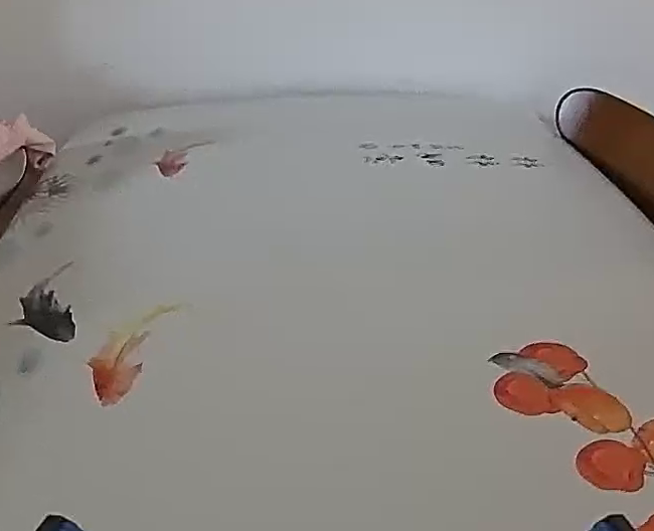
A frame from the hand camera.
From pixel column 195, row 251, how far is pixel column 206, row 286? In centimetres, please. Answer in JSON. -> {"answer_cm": 5.9}
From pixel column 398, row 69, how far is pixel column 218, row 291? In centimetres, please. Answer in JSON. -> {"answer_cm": 63.3}
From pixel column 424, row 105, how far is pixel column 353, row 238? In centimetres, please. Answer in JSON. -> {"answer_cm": 44.5}
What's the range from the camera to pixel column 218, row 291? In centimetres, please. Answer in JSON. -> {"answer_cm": 53.7}
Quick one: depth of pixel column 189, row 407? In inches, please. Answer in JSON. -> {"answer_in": 16.5}
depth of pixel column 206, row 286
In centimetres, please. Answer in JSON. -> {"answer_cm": 54.6}
